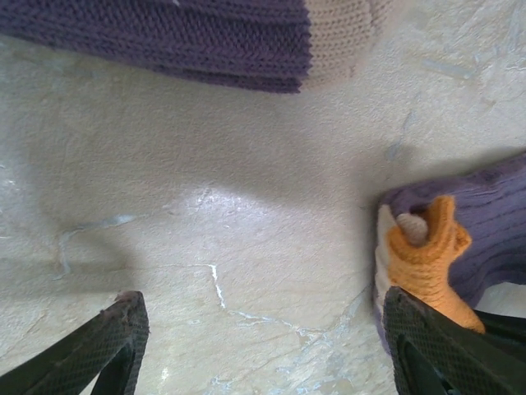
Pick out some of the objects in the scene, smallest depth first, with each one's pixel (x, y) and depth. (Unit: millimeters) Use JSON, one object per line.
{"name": "purple knitted sock", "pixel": [284, 46], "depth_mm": 65}
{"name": "purple knitted sock", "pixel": [491, 202], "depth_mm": 142}

